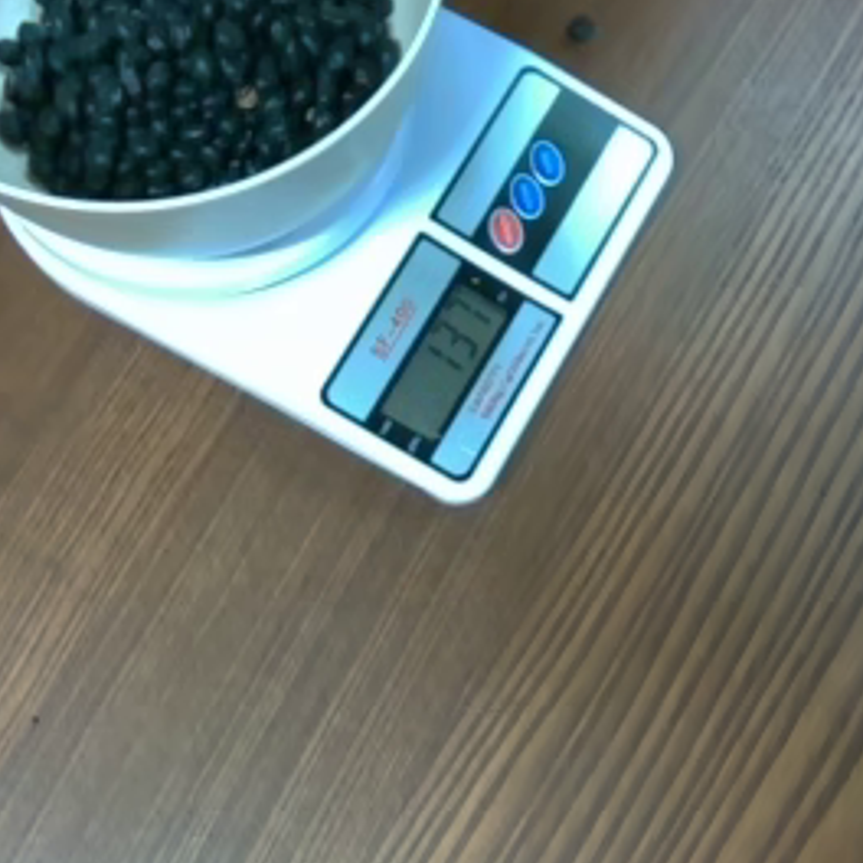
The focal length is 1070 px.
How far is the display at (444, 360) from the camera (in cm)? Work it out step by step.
Real size ≈ 5.1 cm
Edge pixels: (408, 425), (482, 294)
Apparent size = √((482 − 408)² + (425 − 294)²) = 150 px
Distance = focal length × real size / apparent size = 1070 × 5.1 / 150 = 36.4 cm
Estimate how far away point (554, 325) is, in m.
0.351
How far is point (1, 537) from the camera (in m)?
0.346
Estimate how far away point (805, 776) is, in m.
0.346
